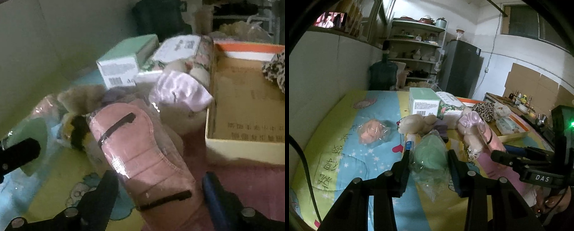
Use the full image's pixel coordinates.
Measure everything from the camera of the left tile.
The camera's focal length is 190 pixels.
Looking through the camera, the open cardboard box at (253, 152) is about 129 mm away.
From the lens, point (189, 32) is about 1167 mm away.
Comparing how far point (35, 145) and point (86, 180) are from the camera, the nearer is point (35, 145).
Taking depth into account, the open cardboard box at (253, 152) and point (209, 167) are 42 mm apart.
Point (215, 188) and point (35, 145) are 148 mm apart.
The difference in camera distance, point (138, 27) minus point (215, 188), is 896 mm.
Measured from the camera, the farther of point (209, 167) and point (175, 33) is point (175, 33).
